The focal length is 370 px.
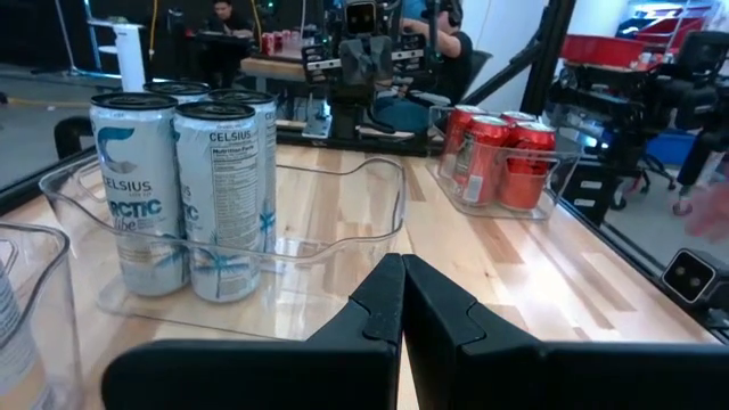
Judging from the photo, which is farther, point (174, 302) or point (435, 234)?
point (435, 234)

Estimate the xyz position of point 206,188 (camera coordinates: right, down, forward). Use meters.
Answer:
(-0.116, -0.015, 0.265)

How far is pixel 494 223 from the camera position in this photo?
1.460 ft

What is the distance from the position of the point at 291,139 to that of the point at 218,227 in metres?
0.344

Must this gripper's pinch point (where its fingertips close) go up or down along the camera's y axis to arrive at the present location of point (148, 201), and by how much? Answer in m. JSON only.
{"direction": "up", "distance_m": 0.025}

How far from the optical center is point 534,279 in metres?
0.356

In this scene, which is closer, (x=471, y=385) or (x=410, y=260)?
(x=471, y=385)

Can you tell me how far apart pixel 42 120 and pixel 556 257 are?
3.497 m

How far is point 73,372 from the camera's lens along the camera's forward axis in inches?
8.55

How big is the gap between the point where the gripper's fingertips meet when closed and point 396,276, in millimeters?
22

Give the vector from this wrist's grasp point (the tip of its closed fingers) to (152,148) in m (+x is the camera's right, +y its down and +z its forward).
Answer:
(-0.162, -0.061, 0.149)

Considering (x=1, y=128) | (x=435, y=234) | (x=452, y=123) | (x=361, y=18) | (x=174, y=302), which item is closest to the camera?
(x=174, y=302)

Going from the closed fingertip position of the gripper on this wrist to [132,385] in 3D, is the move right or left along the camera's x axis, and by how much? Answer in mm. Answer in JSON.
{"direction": "left", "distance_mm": 33}

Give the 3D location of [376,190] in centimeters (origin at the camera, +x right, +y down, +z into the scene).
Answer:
(1.1, -2.3, 48.3)

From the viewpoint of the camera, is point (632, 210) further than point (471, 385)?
Yes

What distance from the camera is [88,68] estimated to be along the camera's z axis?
3705mm

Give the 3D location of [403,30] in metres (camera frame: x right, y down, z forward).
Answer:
(0.053, -0.265, 0.545)

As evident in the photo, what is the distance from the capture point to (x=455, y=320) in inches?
2.62

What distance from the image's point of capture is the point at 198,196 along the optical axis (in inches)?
10.60

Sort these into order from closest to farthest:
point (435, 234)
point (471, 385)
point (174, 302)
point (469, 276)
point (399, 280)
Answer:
point (471, 385)
point (399, 280)
point (174, 302)
point (469, 276)
point (435, 234)

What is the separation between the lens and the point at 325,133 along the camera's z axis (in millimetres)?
634

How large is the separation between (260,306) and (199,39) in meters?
3.815

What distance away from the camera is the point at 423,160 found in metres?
0.607

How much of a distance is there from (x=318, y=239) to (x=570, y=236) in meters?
0.299

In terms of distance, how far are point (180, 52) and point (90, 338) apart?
3.987m

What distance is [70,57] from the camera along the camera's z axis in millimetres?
3619

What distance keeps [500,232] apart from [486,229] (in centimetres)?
1.6
